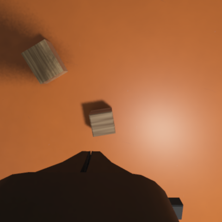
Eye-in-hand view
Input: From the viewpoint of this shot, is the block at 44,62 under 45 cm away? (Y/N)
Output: Y
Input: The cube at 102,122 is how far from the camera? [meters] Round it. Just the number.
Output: 0.25
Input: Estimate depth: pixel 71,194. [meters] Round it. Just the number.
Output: 0.06
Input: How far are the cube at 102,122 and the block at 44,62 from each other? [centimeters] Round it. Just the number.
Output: 11
